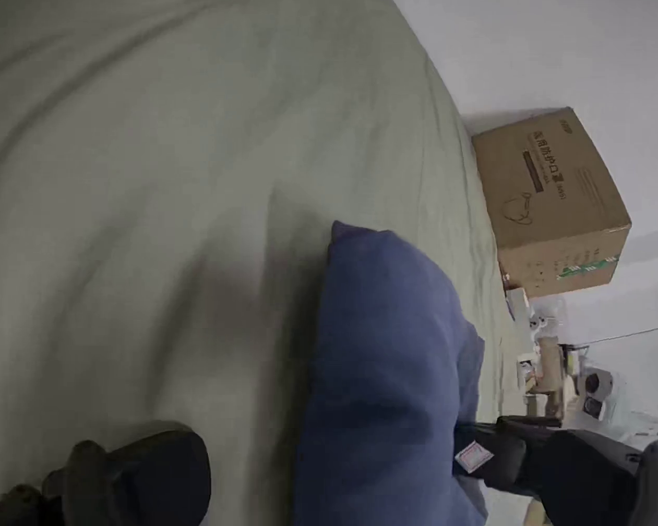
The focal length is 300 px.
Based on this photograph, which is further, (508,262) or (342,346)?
(508,262)

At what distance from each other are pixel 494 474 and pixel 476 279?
0.378m

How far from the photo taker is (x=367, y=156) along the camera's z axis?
22.8 cm

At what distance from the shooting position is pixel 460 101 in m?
1.003

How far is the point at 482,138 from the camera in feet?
3.591

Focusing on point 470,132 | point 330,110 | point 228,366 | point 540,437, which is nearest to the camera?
point 228,366

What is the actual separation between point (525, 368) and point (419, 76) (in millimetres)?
1037

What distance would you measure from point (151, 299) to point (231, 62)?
0.412ft

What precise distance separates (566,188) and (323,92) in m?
1.003

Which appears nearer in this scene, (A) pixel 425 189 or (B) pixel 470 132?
(A) pixel 425 189

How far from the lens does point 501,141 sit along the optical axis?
1.029 metres

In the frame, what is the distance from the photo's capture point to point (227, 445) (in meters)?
0.087

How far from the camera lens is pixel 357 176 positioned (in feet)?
0.675

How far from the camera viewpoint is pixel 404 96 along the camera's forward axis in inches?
14.77

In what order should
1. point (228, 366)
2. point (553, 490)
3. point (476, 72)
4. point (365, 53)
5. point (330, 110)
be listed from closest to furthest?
point (553, 490), point (228, 366), point (330, 110), point (365, 53), point (476, 72)

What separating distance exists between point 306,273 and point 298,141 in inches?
3.07

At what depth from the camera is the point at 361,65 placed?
27.4 cm

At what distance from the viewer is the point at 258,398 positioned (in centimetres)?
10.3

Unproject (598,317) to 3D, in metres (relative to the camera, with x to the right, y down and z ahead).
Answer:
(2.215, 0.400, 1.733)

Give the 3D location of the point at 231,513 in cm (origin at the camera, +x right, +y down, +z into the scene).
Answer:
(-3.9, 8.6, 7.7)

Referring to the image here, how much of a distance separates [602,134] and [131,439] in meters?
1.665

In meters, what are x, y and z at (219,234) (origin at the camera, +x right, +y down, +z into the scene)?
(-0.042, -0.011, 0.110)

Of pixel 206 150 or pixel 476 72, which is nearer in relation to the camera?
pixel 206 150
